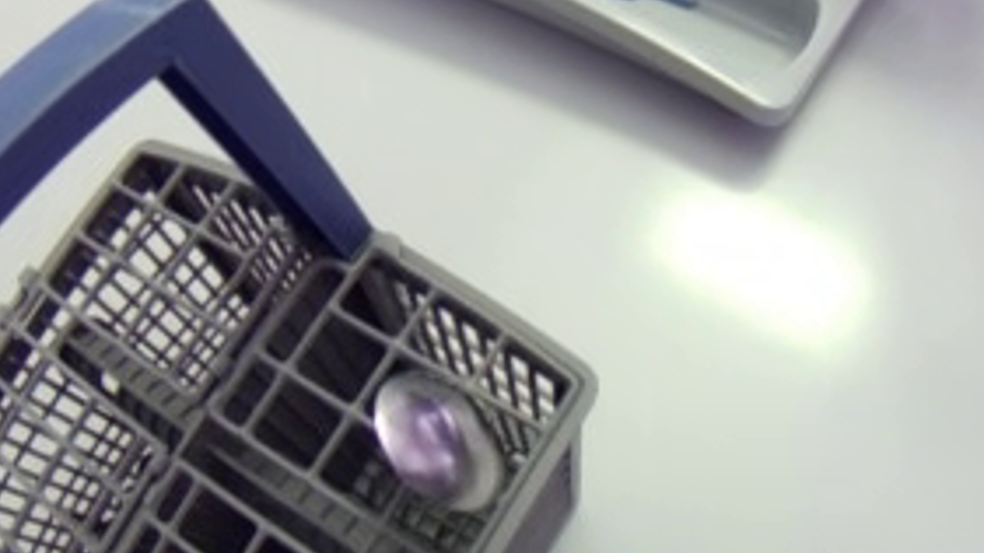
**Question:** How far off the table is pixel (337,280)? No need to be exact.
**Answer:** 0.12 m.

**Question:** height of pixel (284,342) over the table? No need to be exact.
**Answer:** 0.12 m.

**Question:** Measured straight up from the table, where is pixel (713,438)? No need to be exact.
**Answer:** 0.00 m.

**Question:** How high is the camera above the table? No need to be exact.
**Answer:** 0.28 m.

